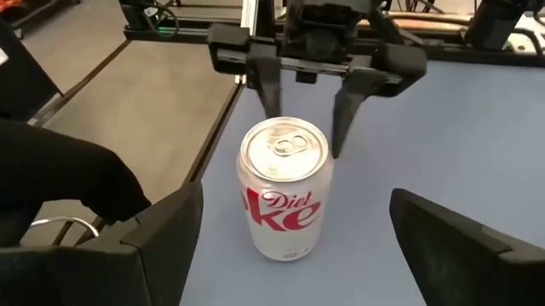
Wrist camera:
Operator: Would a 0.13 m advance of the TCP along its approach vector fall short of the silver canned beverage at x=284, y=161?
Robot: no
